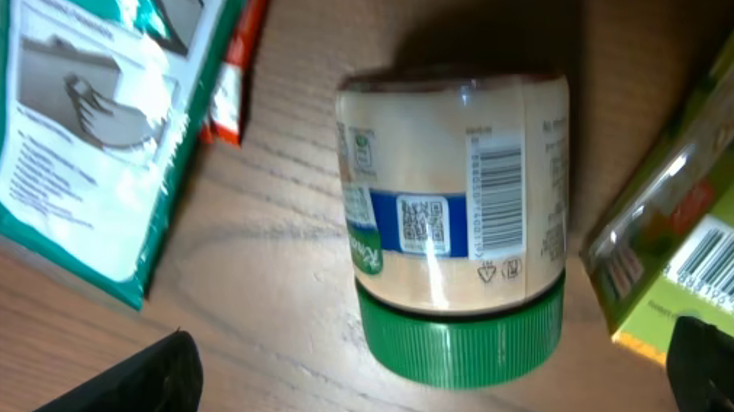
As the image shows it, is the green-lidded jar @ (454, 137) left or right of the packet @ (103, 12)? right
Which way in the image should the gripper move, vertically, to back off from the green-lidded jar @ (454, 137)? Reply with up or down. down
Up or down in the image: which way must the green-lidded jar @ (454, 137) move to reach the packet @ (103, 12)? up
